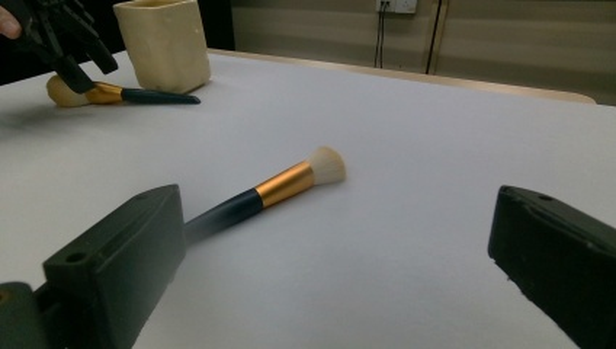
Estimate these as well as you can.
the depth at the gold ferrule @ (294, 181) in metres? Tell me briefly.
The camera sees the gold ferrule @ (294, 181) at a depth of 0.237 m.
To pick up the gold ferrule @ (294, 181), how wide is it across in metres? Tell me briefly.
Side to side, the width of the gold ferrule @ (294, 181) is about 0.018 m.
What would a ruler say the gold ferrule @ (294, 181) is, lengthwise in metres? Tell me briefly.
End to end, the gold ferrule @ (294, 181) spans about 0.044 m.
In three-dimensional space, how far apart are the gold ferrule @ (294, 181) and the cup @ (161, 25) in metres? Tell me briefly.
A string stretched from the gold ferrule @ (294, 181) to the cup @ (161, 25) would measure 0.274 m.
